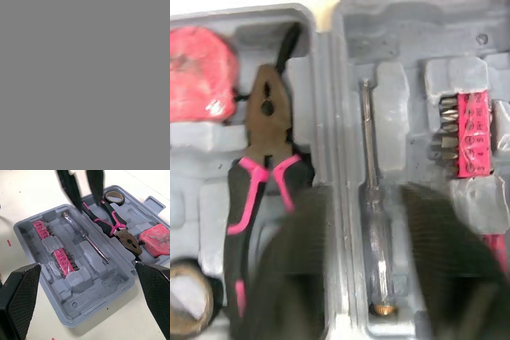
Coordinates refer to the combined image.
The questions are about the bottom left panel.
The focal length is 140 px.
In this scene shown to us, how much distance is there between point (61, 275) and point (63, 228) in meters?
0.097

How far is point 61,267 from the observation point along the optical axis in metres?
0.210

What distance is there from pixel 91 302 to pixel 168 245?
15.9 cm

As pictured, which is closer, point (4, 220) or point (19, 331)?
point (19, 331)

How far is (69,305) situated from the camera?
190 mm

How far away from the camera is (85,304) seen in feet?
0.633

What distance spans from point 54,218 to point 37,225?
0.038 metres

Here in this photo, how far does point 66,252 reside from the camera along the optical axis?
9.02 inches

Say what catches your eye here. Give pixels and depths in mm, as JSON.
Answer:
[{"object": "red tape measure", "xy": [159, 242], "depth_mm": 240}, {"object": "pliers", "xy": [115, 228], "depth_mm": 259}, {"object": "tape roll", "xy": [114, 196], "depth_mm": 315}, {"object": "slim tester screwdriver", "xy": [76, 228], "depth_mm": 261}]

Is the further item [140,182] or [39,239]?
[140,182]

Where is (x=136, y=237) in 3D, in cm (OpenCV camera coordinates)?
(9.2, -3.2, 25.9)

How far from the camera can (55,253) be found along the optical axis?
8.70 inches

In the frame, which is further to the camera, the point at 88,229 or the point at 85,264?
the point at 88,229

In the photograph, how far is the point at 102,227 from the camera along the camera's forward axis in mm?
259

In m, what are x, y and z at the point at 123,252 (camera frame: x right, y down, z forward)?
(0.063, -0.004, 0.234)

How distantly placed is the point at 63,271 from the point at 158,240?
0.168 meters

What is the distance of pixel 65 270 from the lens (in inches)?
8.20

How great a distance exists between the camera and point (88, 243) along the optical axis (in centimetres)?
24.0
